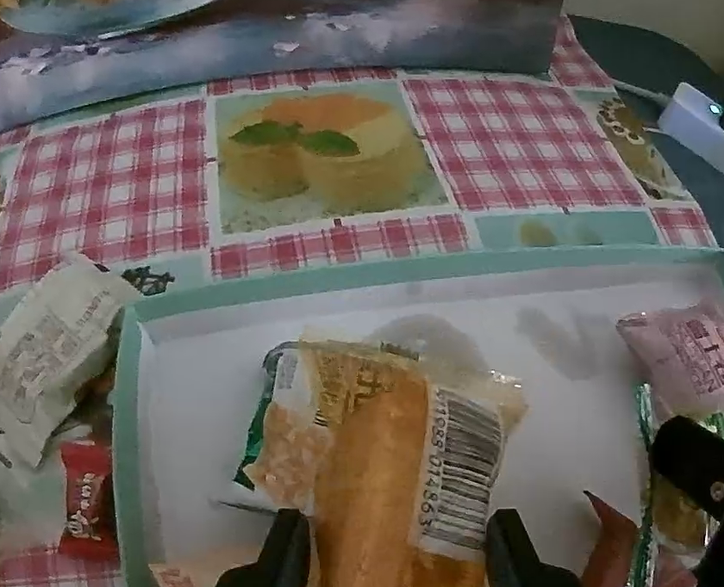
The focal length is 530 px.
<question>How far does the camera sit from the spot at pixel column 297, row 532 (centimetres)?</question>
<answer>9.6 cm</answer>
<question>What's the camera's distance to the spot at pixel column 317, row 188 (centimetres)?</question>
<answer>26.8 cm</answer>
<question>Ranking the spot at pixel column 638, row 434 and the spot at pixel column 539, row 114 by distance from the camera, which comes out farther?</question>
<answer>The spot at pixel column 539, row 114</answer>
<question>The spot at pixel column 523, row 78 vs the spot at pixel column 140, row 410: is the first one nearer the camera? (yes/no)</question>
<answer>No</answer>
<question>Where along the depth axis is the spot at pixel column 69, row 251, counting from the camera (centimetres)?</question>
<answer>23.8 cm</answer>
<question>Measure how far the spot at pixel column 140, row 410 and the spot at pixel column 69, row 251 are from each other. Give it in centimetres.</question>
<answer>10.5 cm</answer>
